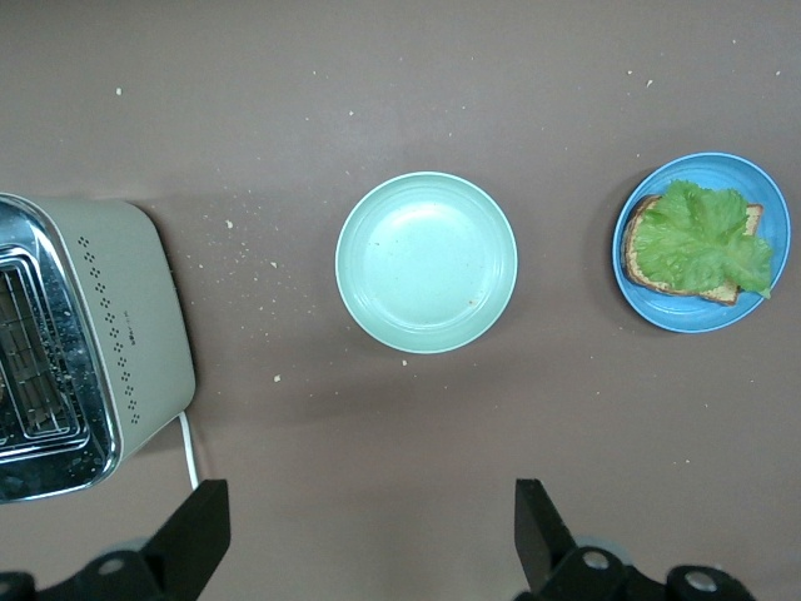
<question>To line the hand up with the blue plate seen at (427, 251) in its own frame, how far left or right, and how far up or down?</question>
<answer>The gripper should go 1.4 inches right and 3.5 inches up.</answer>
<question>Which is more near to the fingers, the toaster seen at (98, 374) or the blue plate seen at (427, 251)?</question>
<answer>The toaster sits closer.</answer>
